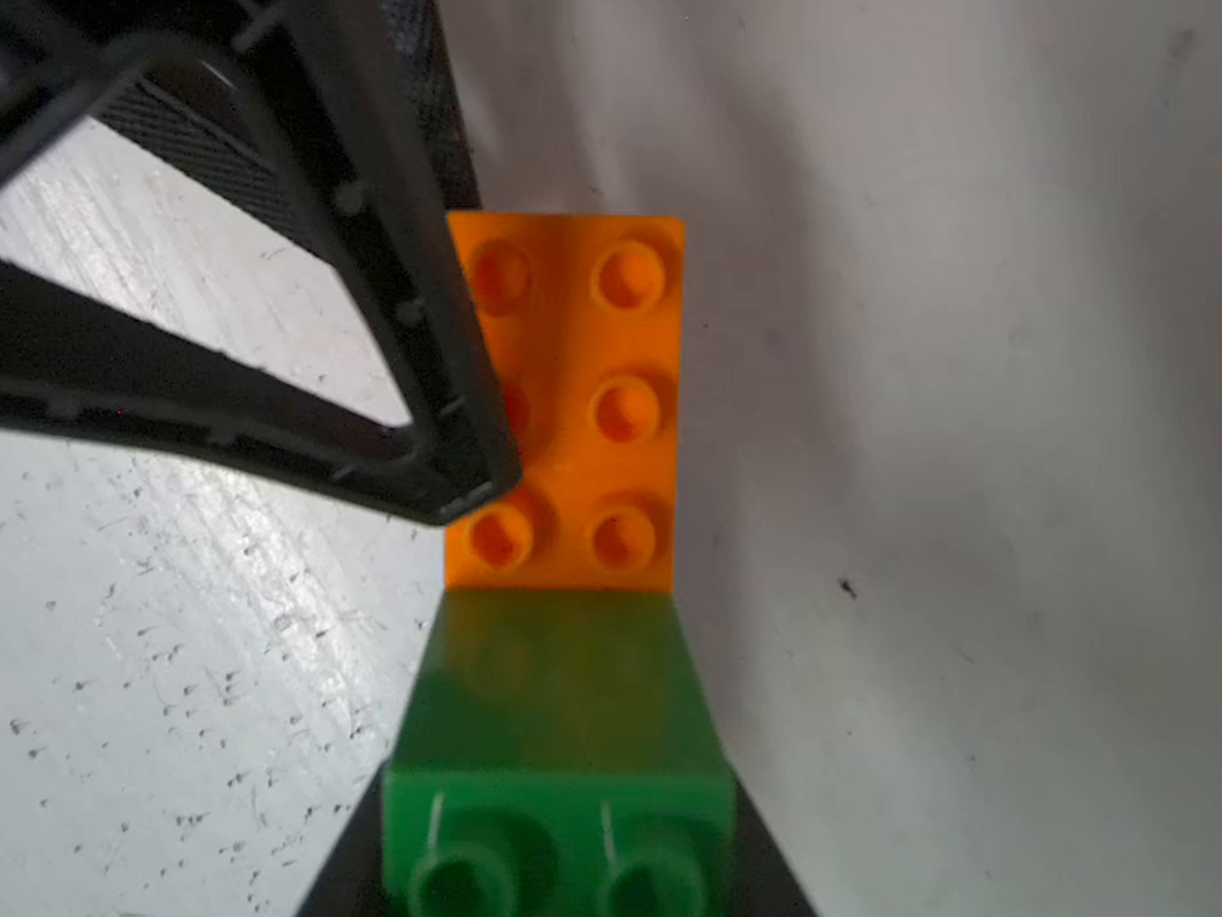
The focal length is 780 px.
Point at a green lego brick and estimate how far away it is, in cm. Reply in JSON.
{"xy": [560, 780], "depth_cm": 6.7}
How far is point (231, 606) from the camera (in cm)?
15.8
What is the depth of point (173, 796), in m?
0.165
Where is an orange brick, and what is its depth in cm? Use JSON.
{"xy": [577, 282], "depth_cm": 9.5}
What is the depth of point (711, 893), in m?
0.067
